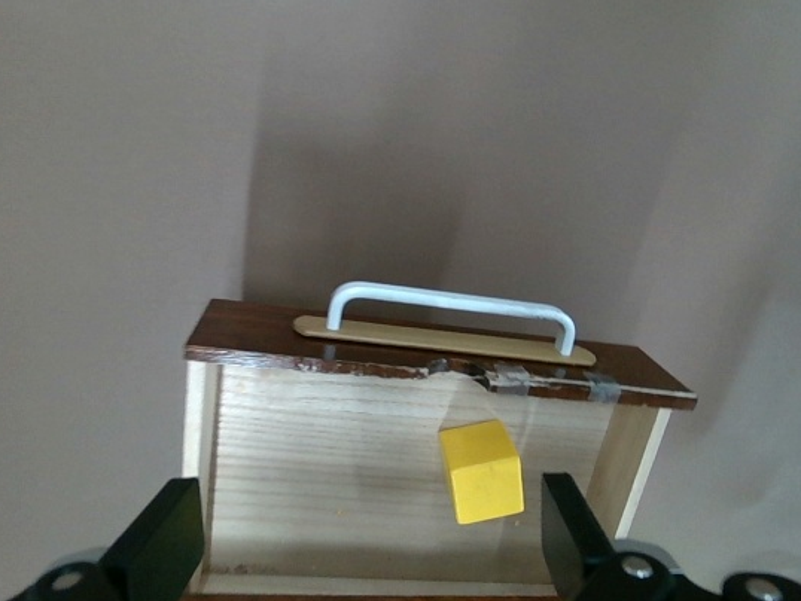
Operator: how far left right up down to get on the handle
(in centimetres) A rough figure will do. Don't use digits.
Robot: left by two centimetres and up by three centimetres
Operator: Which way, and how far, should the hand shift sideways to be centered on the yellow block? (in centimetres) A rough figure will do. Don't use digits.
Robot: right by six centimetres
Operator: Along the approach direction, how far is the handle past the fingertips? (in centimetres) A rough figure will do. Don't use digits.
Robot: twenty centimetres
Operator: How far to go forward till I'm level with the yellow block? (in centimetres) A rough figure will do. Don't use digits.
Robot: twenty-two centimetres
